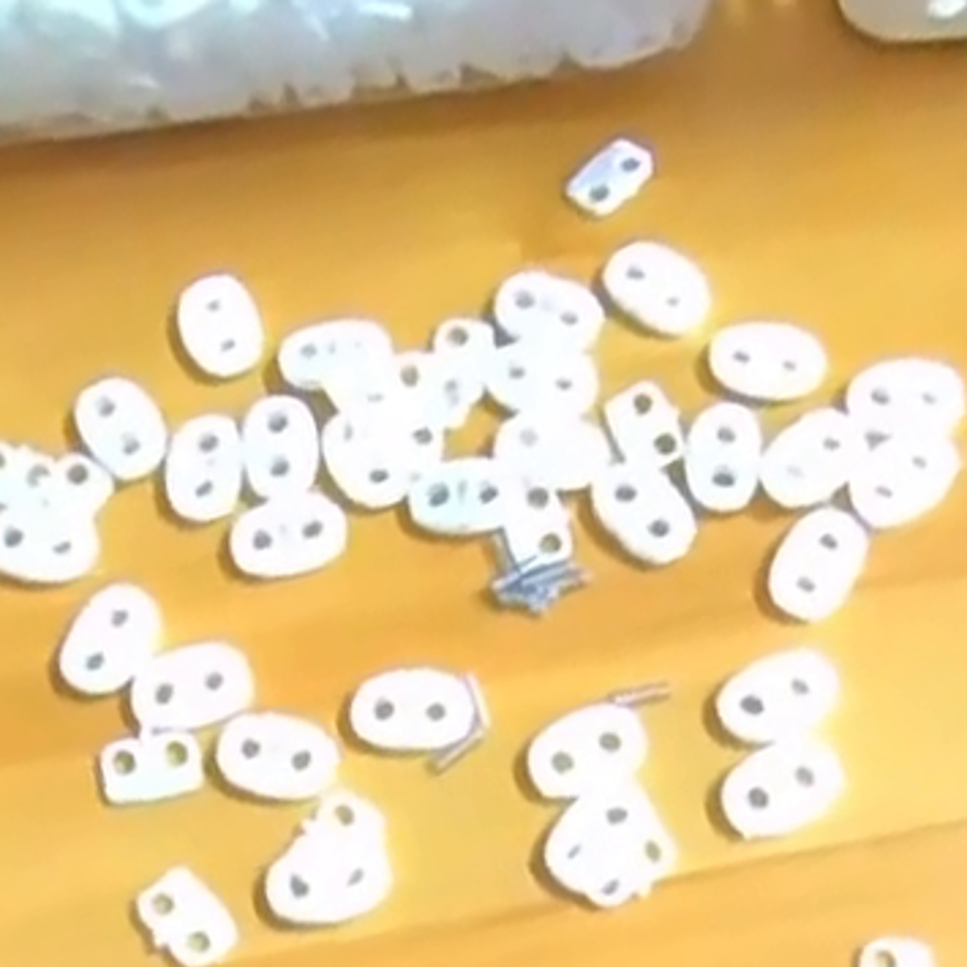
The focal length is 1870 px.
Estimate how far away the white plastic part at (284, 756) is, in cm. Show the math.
Endpoints: (212, 756), (340, 756)
Actual span ≈ 2.4 cm
Span in pixels = 340 − 212 = 128 px
Distance from the camera = focal length × actual span / span in pixels = 1870 × 2.4 / 128 = 35.1 cm
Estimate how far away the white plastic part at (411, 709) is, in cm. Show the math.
Endpoints: (346, 712), (477, 711)
Actual span ≈ 2.5 cm
Span in pixels = √((477 − 346)² + (712 − 711)²) = 131 px
Distance from the camera = focal length × actual span / span in pixels = 1870 × 2.5 / 131 = 35.7 cm
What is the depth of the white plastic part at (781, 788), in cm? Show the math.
Endpoints: (717, 789), (844, 788)
Actual span ≈ 2.4 cm
Span in pixels = √((844 − 717)² + (789 − 788)²) = 127 px
Distance from the camera = focal length × actual span / span in pixels = 1870 × 2.4 / 127 = 35.3 cm
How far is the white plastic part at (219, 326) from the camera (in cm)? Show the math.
Endpoints: (221, 272), (221, 380)
Actual span ≈ 2.3 cm
Span in pixels = 380 − 272 = 108 px
Distance from the camera = focal length × actual span / span in pixels = 1870 × 2.3 / 108 = 39.8 cm
